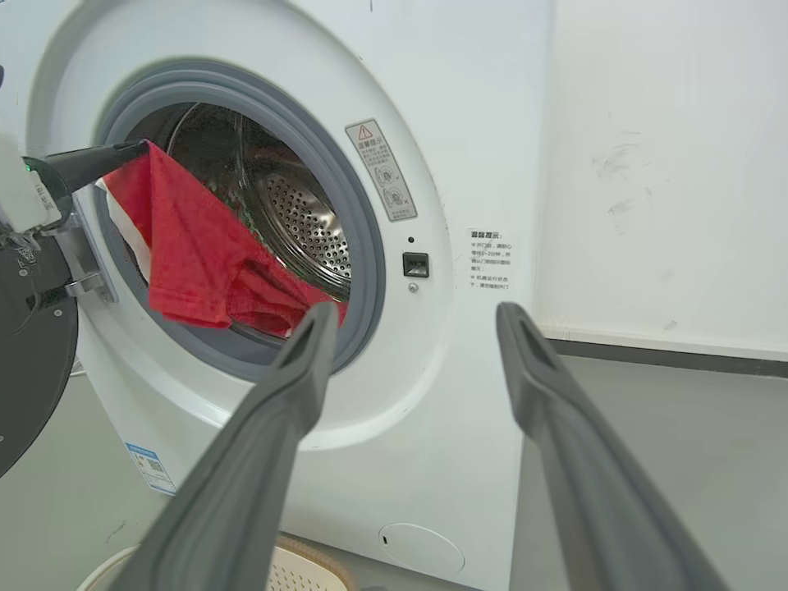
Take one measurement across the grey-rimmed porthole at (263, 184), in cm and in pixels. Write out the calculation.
True size: about 28.8 cm
Opposite edges: (147, 72), (382, 298)
Size in the image = sqrt((382 - 147)^2 + (298 - 72)^2) = 326 px
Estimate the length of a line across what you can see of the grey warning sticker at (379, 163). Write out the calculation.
True size: about 8.2 cm
Opposite edges: (359, 122), (406, 218)
Size in the image = sqrt((406 - 359)^2 + (218 - 122)^2) = 107 px
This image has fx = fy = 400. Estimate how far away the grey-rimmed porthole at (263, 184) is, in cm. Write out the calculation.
Depth = focal length * true size / size in the image = 400 * 28.8 / 326 = 35.3 cm
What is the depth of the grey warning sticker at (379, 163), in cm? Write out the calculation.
Depth = focal length * true size / size in the image = 400 * 8.2 / 107 = 30.7 cm
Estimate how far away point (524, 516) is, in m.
0.637
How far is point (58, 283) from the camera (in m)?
0.451
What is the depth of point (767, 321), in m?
0.817
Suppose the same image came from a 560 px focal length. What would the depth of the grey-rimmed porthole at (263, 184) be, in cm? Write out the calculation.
Depth = focal length * true size / size in the image = 560 * 28.8 / 326 = 49.5 cm
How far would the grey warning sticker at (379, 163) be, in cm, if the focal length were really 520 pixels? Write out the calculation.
Depth = focal length * true size / size in the image = 520 * 8.2 / 107 = 39.9 cm
